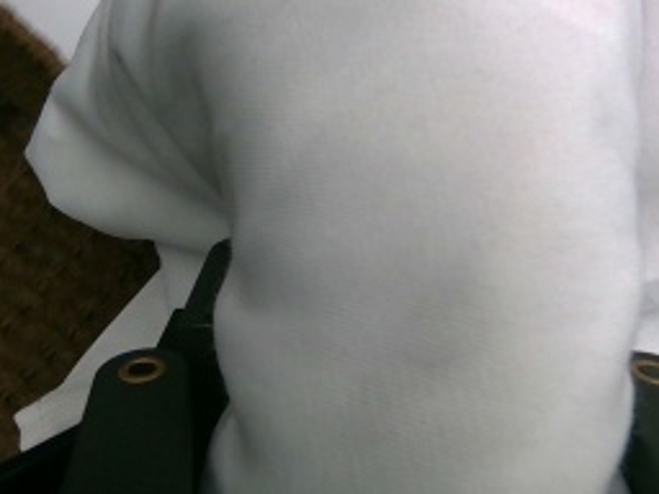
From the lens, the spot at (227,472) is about 0.069 m away.
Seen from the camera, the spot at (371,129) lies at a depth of 0.062 m.
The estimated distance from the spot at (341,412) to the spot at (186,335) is 0.040 m.
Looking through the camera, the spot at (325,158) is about 0.063 m away.
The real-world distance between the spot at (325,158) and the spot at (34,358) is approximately 0.247 m.
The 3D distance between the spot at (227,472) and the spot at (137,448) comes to 0.011 m.
